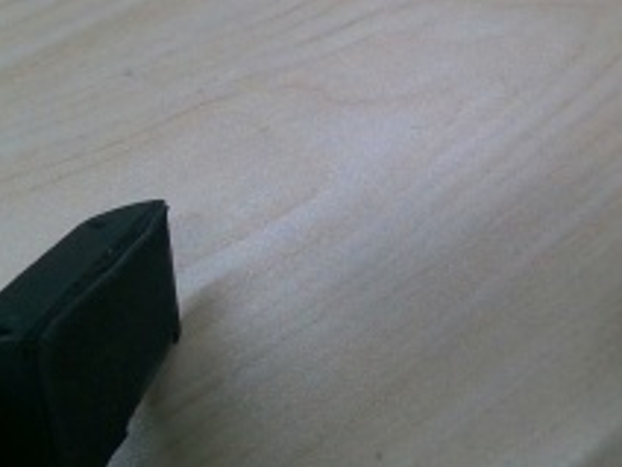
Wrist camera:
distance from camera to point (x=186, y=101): 0.126 meters
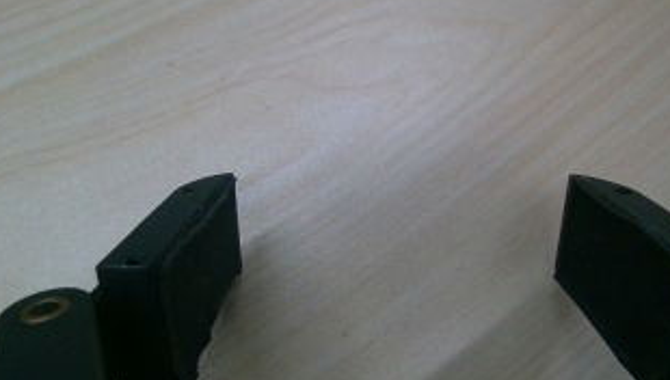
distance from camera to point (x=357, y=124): 0.123 meters
